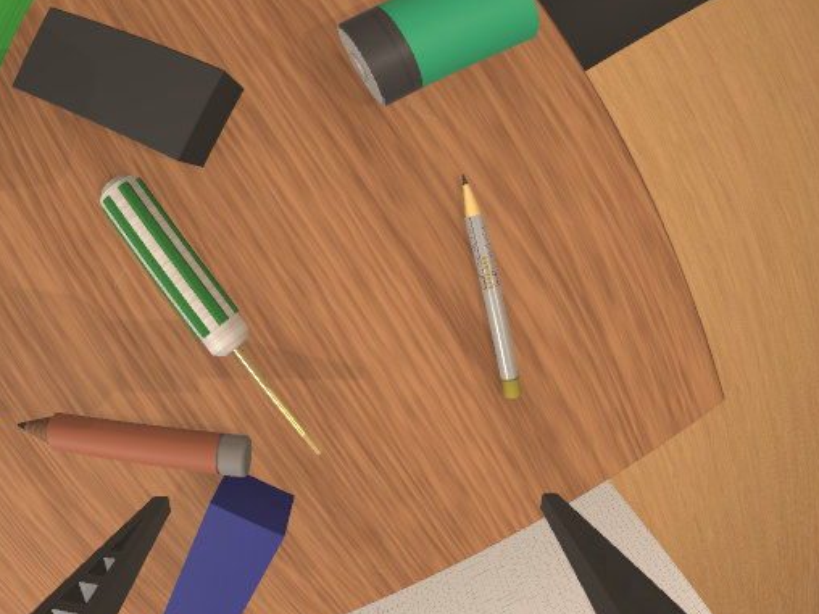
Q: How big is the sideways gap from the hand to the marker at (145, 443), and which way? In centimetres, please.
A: Left 8.3 centimetres.
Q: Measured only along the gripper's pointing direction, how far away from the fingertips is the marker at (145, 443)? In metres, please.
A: 0.076 metres.
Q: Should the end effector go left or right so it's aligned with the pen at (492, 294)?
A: Right.
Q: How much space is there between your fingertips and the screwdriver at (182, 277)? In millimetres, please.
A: 106 millimetres.
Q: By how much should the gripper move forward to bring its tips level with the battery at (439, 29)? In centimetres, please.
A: 5.8 centimetres.
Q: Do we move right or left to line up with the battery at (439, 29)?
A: Right.
